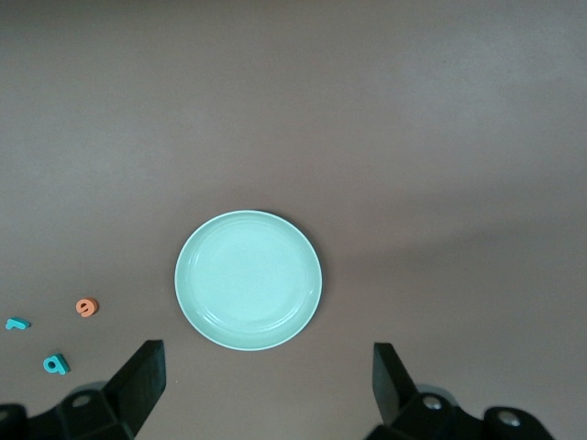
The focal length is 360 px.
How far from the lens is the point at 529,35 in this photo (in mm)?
452

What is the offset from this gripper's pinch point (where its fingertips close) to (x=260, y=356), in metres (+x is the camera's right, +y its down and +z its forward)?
(-0.042, 0.139, 0.359)

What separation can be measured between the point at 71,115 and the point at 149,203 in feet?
0.493

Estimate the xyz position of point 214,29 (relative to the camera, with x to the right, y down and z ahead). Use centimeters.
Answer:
(-10.3, -24.2, 44.4)

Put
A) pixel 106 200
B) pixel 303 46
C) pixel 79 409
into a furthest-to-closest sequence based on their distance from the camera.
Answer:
pixel 106 200 → pixel 303 46 → pixel 79 409

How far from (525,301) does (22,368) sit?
0.745 meters

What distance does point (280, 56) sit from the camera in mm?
451

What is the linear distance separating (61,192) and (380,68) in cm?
45.4

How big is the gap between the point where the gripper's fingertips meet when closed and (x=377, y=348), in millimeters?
49

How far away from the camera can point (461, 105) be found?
0.465 m

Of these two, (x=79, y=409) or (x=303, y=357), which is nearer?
(x=79, y=409)

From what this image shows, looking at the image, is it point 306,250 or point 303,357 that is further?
point 303,357

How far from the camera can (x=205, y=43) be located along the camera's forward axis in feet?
1.466

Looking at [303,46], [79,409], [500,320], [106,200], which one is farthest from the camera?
[500,320]

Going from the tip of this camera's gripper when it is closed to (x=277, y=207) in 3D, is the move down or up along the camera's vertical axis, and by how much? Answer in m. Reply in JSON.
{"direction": "up", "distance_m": 0.079}

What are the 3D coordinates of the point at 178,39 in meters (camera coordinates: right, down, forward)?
(-0.148, -0.230, 0.446)

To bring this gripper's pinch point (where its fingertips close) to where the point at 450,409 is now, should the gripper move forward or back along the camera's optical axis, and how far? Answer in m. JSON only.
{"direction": "back", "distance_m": 0.062}

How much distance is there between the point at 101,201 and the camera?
0.479 meters

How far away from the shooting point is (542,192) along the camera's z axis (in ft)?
1.598

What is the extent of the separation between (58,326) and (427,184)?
1.846ft

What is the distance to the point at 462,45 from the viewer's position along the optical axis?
45.3 centimetres

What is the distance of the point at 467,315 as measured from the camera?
0.516m

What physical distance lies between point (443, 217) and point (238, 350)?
0.350 meters

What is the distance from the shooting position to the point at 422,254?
19.65 inches

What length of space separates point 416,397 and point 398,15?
47.1 cm

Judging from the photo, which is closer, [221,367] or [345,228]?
[345,228]

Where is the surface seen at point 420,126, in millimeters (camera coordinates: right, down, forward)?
(165, -127, 469)
